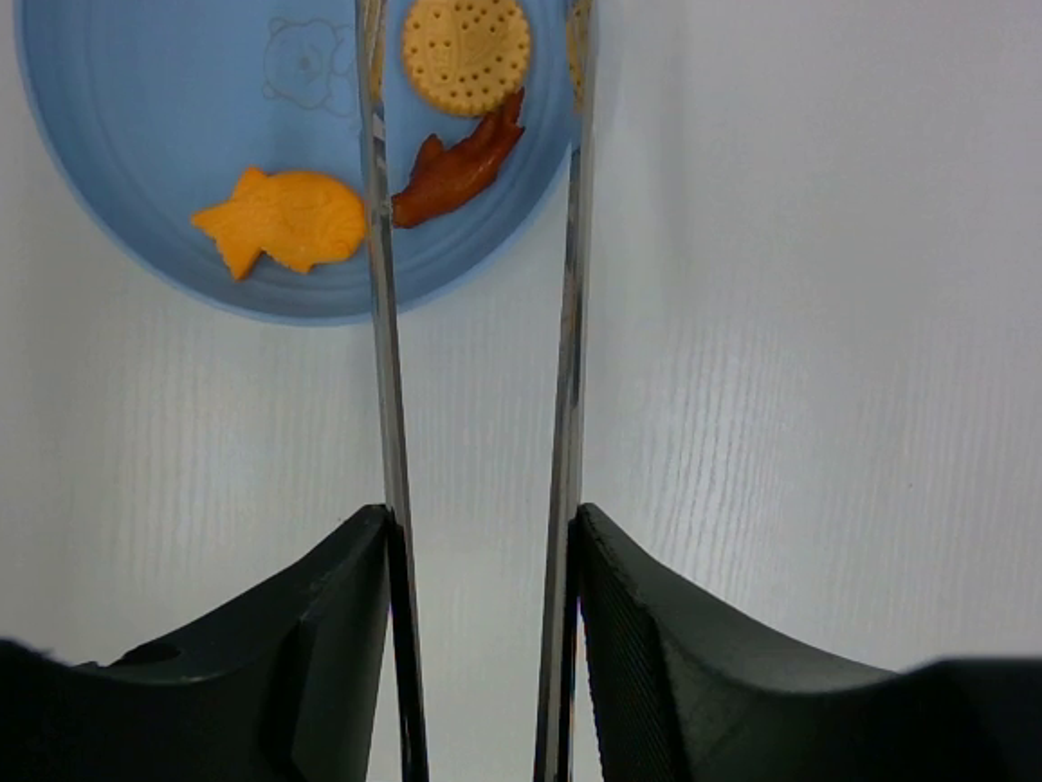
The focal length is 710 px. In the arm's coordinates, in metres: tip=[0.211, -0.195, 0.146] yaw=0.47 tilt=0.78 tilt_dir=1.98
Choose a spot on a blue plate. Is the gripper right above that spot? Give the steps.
Blue plate: pixel (159, 98)
Where the gripper would land: (463, 447)
Error right in the image ≈ -0.114 m
Error up in the image ≈ 0.134 m
Image right, in the arm's axes = (cos(yaw), sin(yaw)) = (cos(0.47), sin(0.47)) = (0.892, 0.453)
Image up, in the arm's axes = (-sin(yaw), cos(yaw)) = (-0.453, 0.892)
Move = error right × image right + error up × image up = -0.114 × (0.892, 0.453) + 0.134 × (-0.453, 0.892) = (-0.162, 0.068) m
Goal = tip + move = (0.211, -0.195) + (-0.162, 0.068) = (0.049, -0.127) m
Distance to move = √((-0.162)² + 0.068²) = 0.176 m
Lined up (within 0.02 m)? 0.176 ≥ 0.02, so no
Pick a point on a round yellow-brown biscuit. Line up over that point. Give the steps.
Round yellow-brown biscuit: pixel (462, 44)
Where the gripper would land: (463, 447)
Error right in the image ≈ 0.000 m
Error up in the image ≈ 0.149 m
Image right, in the arm's axes = (cos(yaw), sin(yaw)) = (cos(0.47), sin(0.47)) = (0.892, 0.453)
Image up, in the arm's axes = (-sin(yaw), cos(yaw)) = (-0.453, 0.892)
Move = error right × image right + error up × image up = 0.000 × (0.892, 0.453) + 0.149 × (-0.453, 0.892) = (-0.067, 0.133) m
Goal = tip + move = (0.211, -0.195) + (-0.067, 0.133) = (0.144, -0.062) m
Distance to move = √((-0.067)² + 0.133²) = 0.149 m
Lined up to begin with (within 0.02 m)? 0.149 ≥ 0.02, so no
